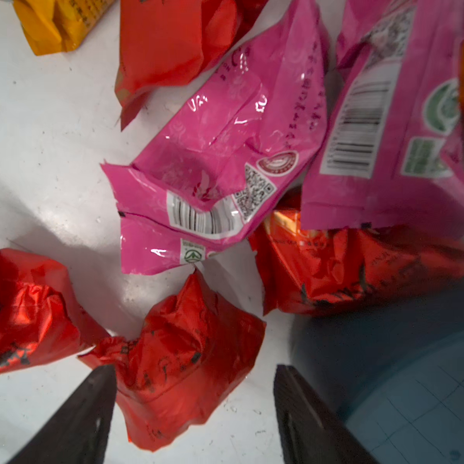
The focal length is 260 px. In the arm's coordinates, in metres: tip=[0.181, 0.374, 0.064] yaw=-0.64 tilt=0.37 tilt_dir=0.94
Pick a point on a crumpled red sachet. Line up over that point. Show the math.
Crumpled red sachet: pixel (187, 342)
Where the gripper would land: (199, 366)
Offset right in the picture ≈ -0.005 m
Offset up in the picture ≈ 0.008 m
Picture right, in the arm's axes = (cos(yaw), sin(yaw)) = (cos(-0.64), sin(-0.64)) = (0.802, -0.597)
Picture up, in the arm's axes = (-sin(yaw), cos(yaw)) = (0.597, 0.802)
Move = offset right * picture right + offset up * picture up = -0.005 * (0.802, -0.597) + 0.008 * (0.597, 0.802) = (0.001, 0.009) m
New position = tip + move = (0.181, 0.374) + (0.001, 0.009) = (0.182, 0.383) m
Length of the move = sqrt(0.001^2 + 0.009^2) = 0.009 m
Lined up before the move (within 0.02 m)? 0.009 < 0.02, so yes
